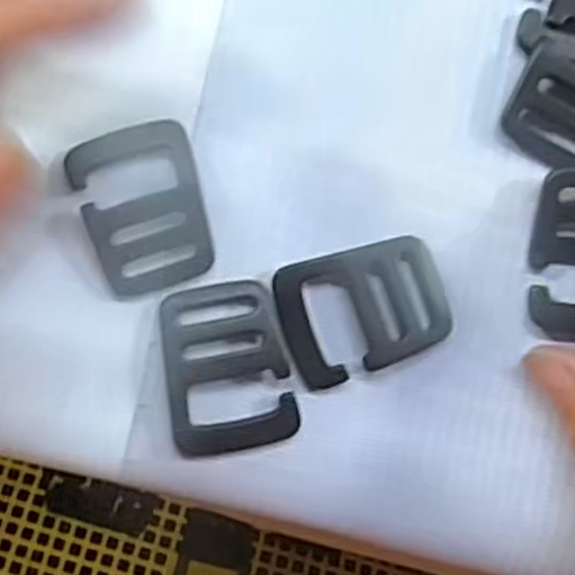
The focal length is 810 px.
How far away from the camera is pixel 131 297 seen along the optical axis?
213mm

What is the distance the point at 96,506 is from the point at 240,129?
22.4 centimetres

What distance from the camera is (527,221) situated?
0.750 feet

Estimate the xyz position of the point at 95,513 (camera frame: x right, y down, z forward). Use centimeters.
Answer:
(-8.9, 10.5, 37.0)

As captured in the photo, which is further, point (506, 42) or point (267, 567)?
point (267, 567)

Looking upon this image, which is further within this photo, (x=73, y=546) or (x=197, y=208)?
(x=73, y=546)

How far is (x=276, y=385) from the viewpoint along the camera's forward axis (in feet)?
0.713

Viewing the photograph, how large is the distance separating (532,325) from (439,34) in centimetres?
8.2

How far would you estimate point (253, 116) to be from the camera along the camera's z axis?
0.717ft

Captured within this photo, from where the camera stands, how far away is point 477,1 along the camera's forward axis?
0.229 meters

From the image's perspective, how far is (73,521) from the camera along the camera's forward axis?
1.203ft

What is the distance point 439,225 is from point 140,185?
81 mm

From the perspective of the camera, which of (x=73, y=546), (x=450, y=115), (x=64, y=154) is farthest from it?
(x=73, y=546)

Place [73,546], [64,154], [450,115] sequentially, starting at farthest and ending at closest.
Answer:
1. [73,546]
2. [450,115]
3. [64,154]

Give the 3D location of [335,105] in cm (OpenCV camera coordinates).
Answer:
(1.2, -4.9, 22.3)

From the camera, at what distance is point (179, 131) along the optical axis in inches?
8.39

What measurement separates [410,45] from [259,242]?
0.068 meters

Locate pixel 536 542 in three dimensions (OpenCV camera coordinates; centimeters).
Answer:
(6.3, 6.7, 22.8)

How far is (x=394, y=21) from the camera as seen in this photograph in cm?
22.6

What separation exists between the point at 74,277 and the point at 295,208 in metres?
0.062

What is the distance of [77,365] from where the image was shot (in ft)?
0.691

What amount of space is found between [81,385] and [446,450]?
0.098 m
